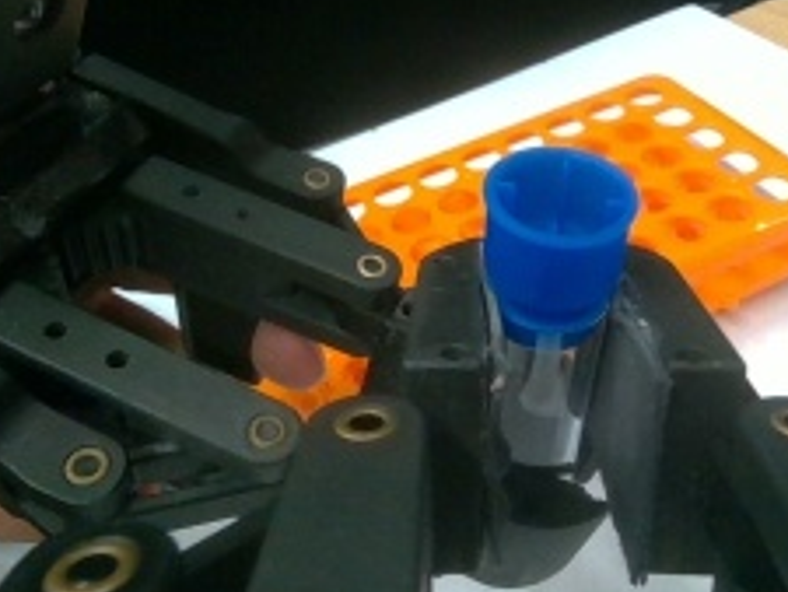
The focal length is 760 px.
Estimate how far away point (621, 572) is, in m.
0.253
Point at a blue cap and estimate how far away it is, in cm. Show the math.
Pixel: (562, 194)
Opposite edges: (560, 148), (560, 338)
Size in pixels = 338 - 148 = 190 px
Real size: about 1.9 cm
Depth = focal length * real size / size in pixels = 760 * 1.9 / 190 = 7.6 cm
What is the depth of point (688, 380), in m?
0.071
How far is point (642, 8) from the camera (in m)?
1.433
